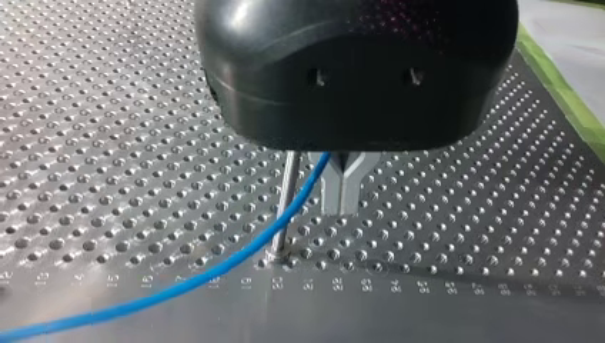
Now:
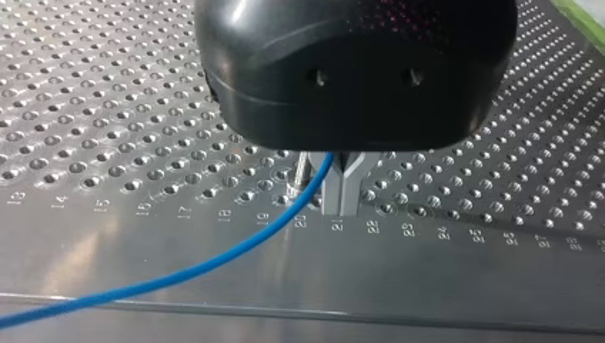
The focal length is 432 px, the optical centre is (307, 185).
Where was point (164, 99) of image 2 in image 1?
[159, 170]
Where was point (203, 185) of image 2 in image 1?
[195, 254]
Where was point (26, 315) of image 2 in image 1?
out of view
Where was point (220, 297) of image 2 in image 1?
out of view
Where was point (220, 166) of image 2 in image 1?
[209, 235]
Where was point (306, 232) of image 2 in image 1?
[281, 293]
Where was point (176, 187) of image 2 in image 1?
[172, 259]
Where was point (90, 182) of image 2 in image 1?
[100, 258]
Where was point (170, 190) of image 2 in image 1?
[168, 262]
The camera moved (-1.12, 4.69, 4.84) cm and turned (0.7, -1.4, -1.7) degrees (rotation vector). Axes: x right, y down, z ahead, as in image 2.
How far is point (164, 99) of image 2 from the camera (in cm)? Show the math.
Match in image 1: (159, 170)
Lens distortion: small
Corrected for the turn = (159, 170) rotated by (-0.7, 1.4, 1.7) degrees = (171, 171)
Parallax in y = 171 - 99 = 72 px
Pixels from centre = 171 - 185 = -14 px
Depth = (focal length * move down - pixels from centre * move ahead) / parallax = (432 * 4.69 - (-14) * 4.84) / 72 = (2026.08 - (-67.76)) / 72 = 2093.84 / 72 = 29.1 cm
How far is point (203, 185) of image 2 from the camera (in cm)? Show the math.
Match in image 1: (195, 254)
Lens distortion: small
Corrected for the turn = (195, 254) rotated by (-0.7, 1.4, 1.7) degrees = (204, 256)
Parallax in y = 256 - 185 = 71 px
Pixels from centre = 256 - 185 = 71 px
Depth = (focal length * move down - pixels from centre * move ahead) / parallax = (432 * 4.69 - 71 * 4.84) / 71 = (2026.08 - 343.64) / 71 = 1682.44 / 71 = 23.7 cm
